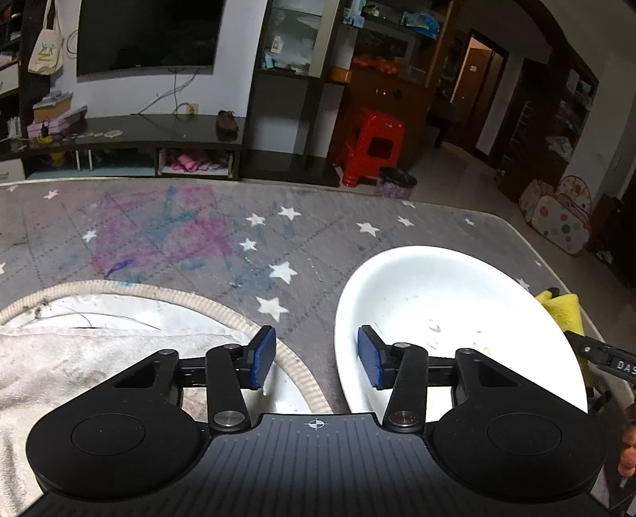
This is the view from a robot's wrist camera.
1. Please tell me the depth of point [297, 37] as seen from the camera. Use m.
1.335
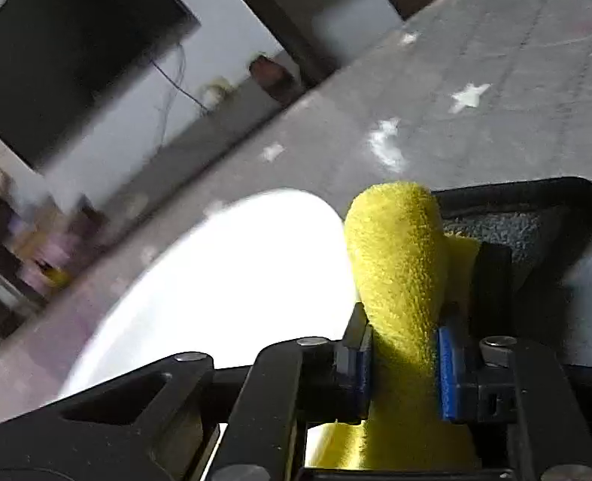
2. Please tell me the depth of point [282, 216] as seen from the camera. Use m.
0.263
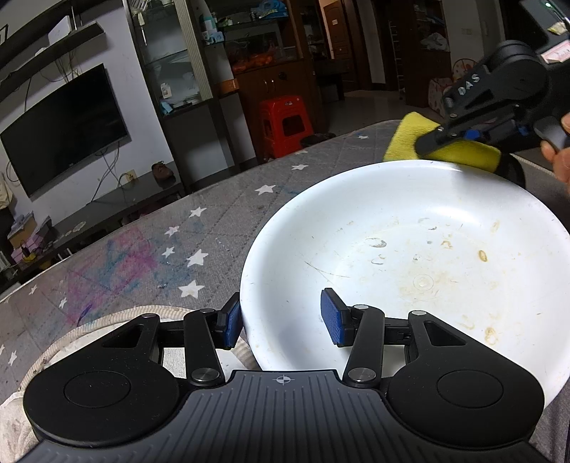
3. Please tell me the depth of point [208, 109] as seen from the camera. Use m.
1.710
